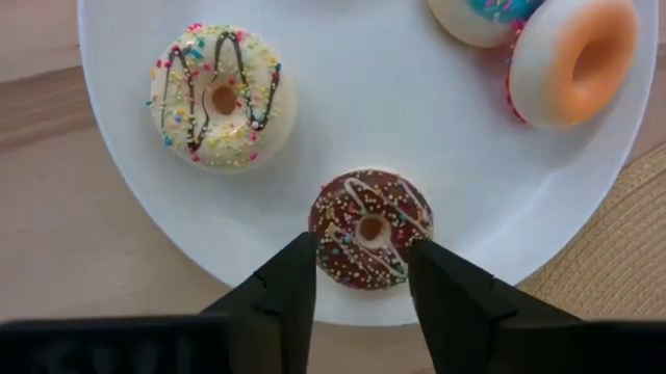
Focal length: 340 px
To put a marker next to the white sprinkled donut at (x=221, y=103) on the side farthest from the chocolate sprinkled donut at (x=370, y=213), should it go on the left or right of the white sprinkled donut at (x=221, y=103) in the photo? Left
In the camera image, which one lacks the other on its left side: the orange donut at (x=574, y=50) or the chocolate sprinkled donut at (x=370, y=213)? The chocolate sprinkled donut
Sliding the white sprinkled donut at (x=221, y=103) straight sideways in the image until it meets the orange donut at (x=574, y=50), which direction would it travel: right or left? Right
